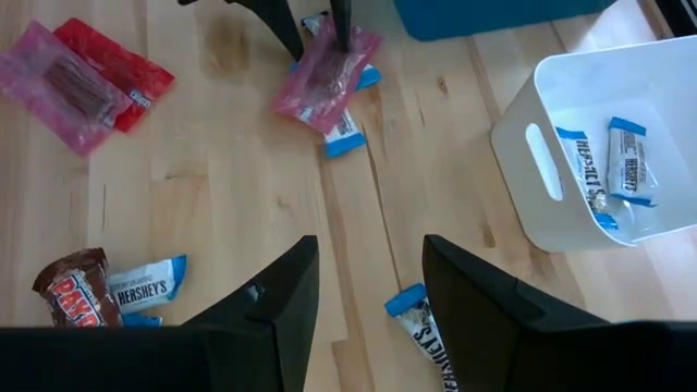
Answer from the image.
Prompt: Which is nearest the camera out of the surface at column 147, row 309 and the surface at column 517, row 280?
Response: the surface at column 517, row 280

Prompt: The surface at column 428, row 134 — depth? Answer in centimetres.
Response: approx. 31.3 centimetres

Prompt: Along the optical axis, what's the offset from the surface at column 74, row 253 to the surface at column 430, row 155? Answer in centimetres.
Response: approx. 7.7 centimetres

Prompt: Estimate how far the surface at column 428, row 134 lies from the surface at column 147, row 309 in the physical scene. Answer in centimetres.
Response: approx. 25.9 centimetres

